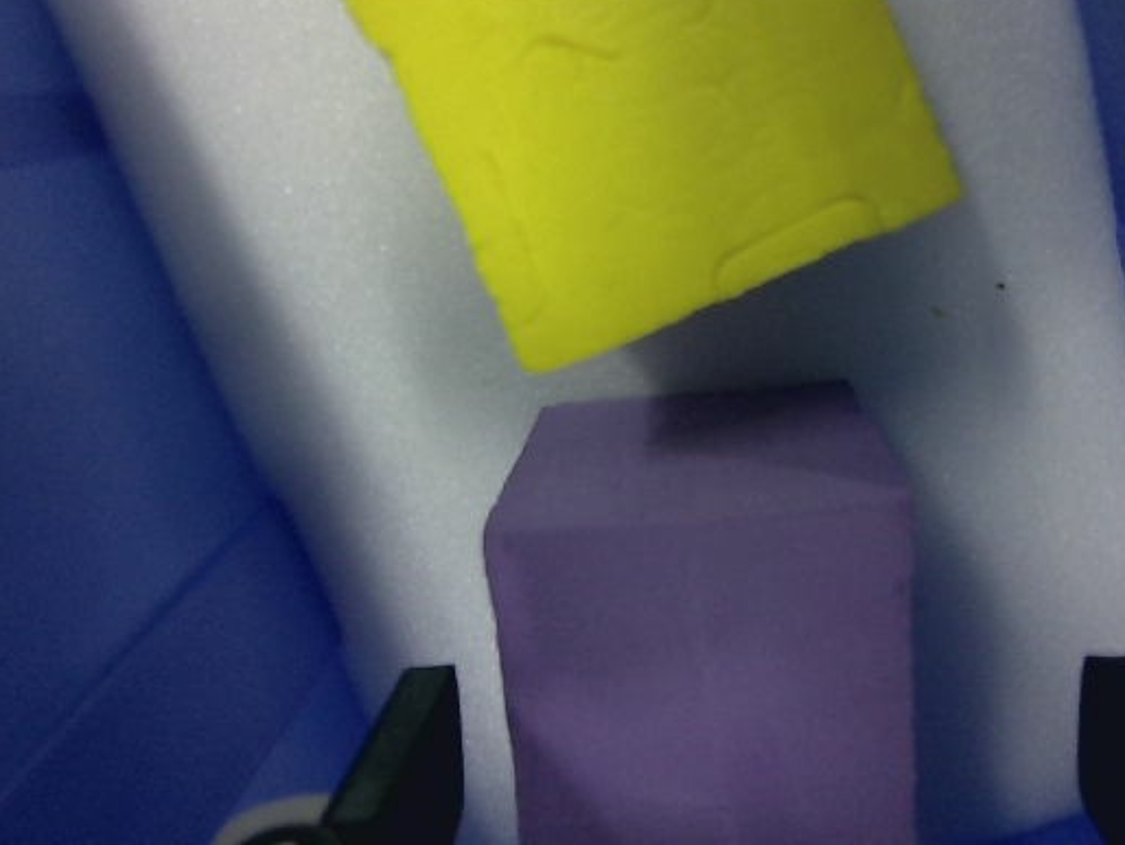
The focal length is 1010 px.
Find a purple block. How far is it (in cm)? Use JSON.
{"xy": [701, 554], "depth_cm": 13.8}
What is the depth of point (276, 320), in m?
0.19
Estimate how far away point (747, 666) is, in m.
0.14
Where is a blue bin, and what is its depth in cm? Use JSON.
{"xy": [165, 690], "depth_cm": 15.5}
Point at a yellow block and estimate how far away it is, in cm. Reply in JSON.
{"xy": [631, 25], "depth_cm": 12.2}
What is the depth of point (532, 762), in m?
0.15
